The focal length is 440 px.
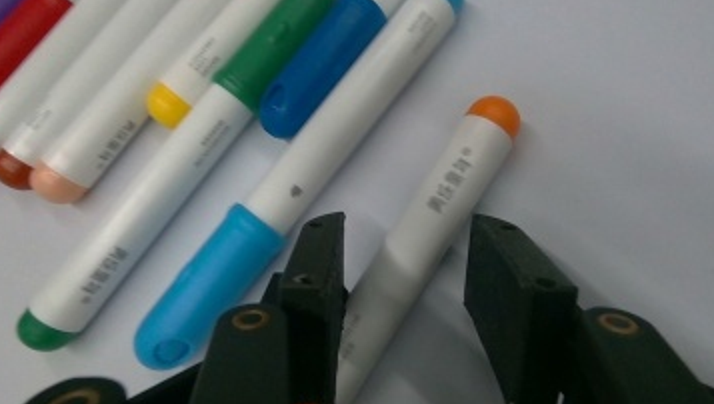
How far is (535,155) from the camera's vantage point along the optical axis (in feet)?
0.388

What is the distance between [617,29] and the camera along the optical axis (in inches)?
4.91

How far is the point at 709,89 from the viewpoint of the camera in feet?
0.378

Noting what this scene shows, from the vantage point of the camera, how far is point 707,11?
0.399ft

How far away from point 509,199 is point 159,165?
0.319ft

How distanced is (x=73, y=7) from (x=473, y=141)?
0.462 ft

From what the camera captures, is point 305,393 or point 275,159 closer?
point 305,393

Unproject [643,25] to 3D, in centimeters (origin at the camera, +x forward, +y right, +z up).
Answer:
(12.4, 8.2, 5.0)

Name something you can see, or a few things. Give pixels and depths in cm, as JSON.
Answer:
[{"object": "light-blue marker", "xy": [317, 155], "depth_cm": 11.6}]

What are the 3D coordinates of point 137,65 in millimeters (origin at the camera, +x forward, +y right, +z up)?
(135, -68, 42)

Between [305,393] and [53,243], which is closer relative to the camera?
[305,393]

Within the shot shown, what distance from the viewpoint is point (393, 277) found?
109 millimetres

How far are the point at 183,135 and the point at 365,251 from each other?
61mm

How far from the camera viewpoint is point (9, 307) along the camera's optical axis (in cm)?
13.3

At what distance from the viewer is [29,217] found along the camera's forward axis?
14.1cm

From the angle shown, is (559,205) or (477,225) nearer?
(477,225)

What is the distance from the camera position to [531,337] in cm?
6.8
